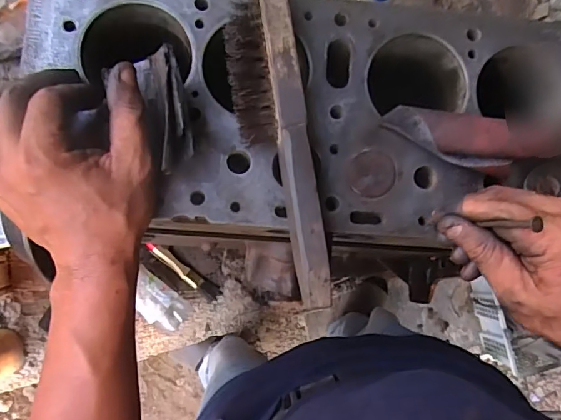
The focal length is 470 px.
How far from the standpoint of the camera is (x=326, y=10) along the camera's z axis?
1.199ft

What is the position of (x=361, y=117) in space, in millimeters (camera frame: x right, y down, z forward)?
(61, -69, 361)

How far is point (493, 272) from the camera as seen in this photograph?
303 millimetres

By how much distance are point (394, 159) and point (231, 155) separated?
12.2 centimetres

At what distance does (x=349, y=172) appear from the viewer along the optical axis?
355 millimetres

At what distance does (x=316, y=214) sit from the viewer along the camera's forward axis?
0.316m

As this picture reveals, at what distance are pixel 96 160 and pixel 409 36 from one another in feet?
0.834

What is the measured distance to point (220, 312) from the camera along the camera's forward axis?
92.1 cm

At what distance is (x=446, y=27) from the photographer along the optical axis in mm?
377

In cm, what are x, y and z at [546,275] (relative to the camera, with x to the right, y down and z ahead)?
(15.6, 3.9, 28.3)

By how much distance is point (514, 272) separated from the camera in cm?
29.8

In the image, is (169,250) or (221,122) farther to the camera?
(169,250)

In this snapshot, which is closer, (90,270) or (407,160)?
(90,270)

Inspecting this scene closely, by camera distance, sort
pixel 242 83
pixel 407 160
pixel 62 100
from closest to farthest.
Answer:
pixel 62 100
pixel 242 83
pixel 407 160

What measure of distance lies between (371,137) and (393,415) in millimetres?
193

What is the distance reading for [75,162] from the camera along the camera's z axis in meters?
0.273

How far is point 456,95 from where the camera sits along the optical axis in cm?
39.0

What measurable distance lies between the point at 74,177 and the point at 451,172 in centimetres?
26.4

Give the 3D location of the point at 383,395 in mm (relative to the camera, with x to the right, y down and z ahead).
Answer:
(69, 124, 315)

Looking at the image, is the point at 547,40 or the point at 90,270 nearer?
the point at 90,270

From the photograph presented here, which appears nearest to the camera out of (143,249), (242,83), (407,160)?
(242,83)

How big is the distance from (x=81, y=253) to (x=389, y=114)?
237mm

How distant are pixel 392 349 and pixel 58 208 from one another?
0.395m
